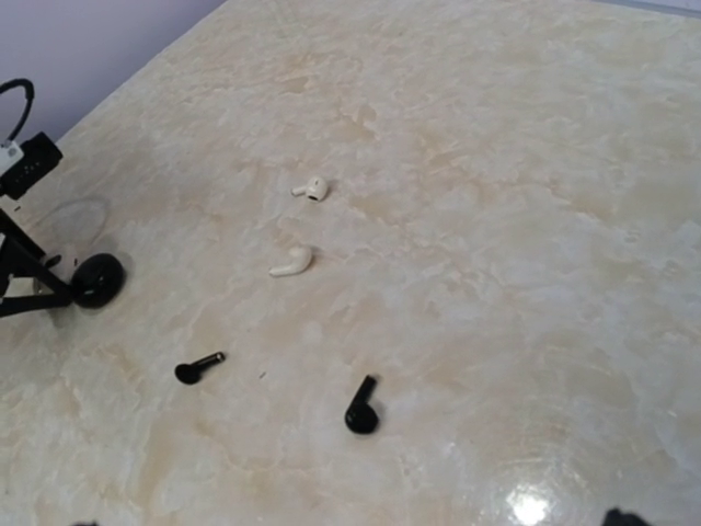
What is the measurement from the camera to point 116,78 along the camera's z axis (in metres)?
0.761

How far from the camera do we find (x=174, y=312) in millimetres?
386

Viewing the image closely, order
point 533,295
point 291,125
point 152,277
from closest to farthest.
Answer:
point 533,295, point 152,277, point 291,125

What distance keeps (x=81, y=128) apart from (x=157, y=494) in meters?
0.552

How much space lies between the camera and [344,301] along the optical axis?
0.332 meters

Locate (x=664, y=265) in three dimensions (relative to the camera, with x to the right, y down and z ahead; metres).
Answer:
(0.164, 0.001, 0.264)

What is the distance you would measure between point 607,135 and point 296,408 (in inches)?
9.98

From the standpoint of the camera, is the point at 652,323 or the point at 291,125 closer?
the point at 652,323

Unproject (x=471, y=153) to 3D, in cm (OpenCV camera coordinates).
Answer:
(8.5, -7.4, 36.8)

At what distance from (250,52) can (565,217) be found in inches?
17.47

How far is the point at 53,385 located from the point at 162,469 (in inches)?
5.73

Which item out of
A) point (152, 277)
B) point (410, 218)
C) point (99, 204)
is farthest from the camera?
point (99, 204)

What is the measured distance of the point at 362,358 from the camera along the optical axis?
0.993 ft

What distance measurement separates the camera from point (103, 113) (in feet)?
2.246

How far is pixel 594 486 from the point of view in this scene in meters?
0.216

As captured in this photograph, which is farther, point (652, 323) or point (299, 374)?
point (299, 374)

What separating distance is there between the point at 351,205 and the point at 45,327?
0.925ft

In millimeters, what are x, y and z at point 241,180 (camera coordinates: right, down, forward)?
(-85, -69, 454)

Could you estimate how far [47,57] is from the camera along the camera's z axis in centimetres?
68.5

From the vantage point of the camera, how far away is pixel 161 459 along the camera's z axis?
31.1 centimetres

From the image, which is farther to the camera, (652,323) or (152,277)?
(152,277)

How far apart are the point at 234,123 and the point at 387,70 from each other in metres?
0.153

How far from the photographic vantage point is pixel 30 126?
703 mm
